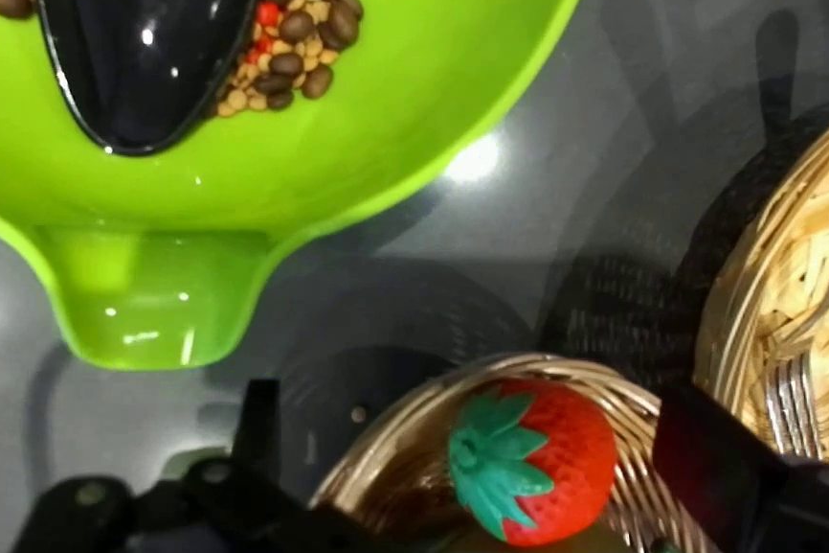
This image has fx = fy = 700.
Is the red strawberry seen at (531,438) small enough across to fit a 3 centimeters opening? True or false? False.
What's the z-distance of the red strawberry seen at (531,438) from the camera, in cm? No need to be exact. 18
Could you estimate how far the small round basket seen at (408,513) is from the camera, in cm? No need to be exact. 24
